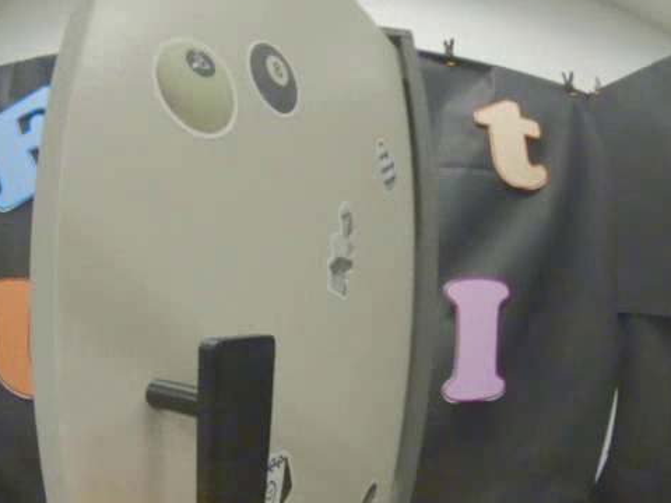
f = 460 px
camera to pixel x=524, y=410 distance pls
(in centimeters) 96.2 cm
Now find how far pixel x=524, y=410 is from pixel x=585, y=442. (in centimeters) 23.1 cm
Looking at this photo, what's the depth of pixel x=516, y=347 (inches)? 38.6 in
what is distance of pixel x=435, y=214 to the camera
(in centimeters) 43.3 cm
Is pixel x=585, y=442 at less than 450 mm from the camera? No
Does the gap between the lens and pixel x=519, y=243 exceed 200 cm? No
